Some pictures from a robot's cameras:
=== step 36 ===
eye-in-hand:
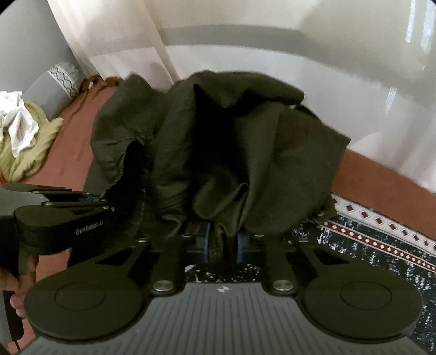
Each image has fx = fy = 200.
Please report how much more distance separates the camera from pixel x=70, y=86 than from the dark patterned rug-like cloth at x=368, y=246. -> About 25.3 cm.
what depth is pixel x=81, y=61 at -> 44.6 cm.
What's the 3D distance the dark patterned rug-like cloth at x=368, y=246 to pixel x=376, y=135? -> The distance is about 13.2 cm.
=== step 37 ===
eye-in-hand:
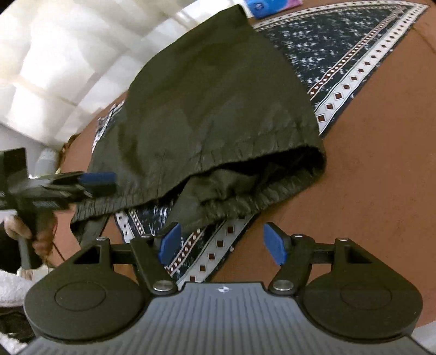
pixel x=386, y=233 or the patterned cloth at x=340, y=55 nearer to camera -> That's pixel x=386, y=233.
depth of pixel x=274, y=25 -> Pixel x=274, y=25 sits about 32.2 cm away.
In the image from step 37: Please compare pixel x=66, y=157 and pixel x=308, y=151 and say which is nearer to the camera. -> Pixel x=308, y=151, by the look of it.
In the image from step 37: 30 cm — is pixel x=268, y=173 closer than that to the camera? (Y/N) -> Y
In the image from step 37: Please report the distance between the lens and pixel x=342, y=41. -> I'd say 22.6 cm.
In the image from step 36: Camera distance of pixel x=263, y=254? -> The camera is 8.2 cm from pixel x=263, y=254.
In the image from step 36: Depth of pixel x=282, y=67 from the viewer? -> It's about 21.4 cm away.
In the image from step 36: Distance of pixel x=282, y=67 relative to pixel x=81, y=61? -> roughly 61.4 cm
